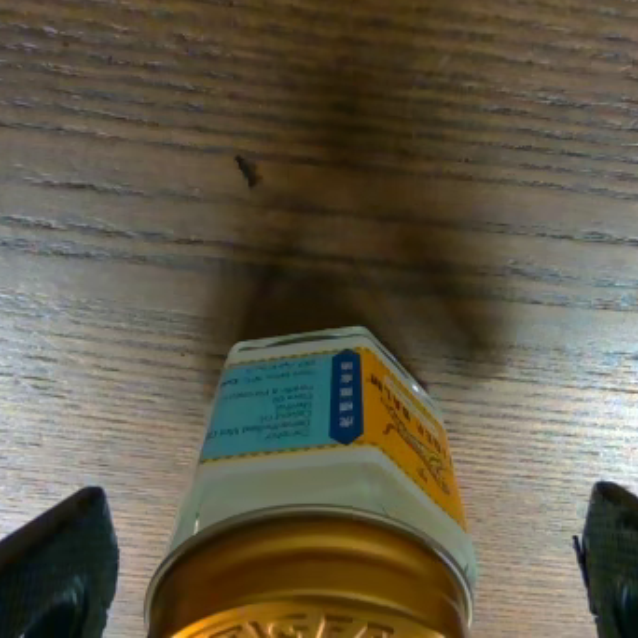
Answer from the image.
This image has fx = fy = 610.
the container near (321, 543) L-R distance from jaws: 0.2 cm to the left.
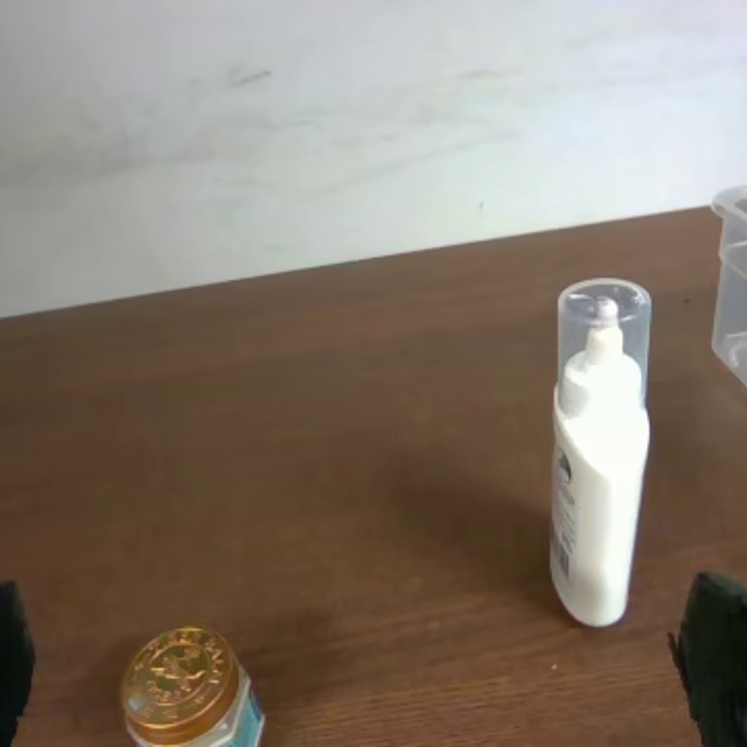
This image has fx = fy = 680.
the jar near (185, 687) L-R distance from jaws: 5.7 cm to the left.
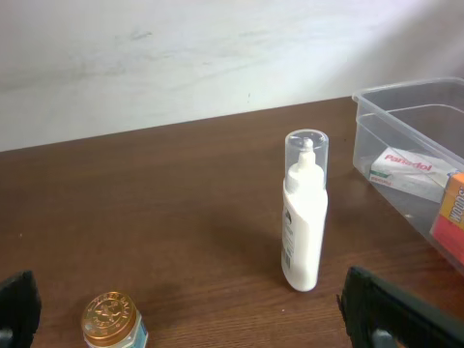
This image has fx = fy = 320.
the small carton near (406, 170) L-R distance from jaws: 21.7 cm to the right.
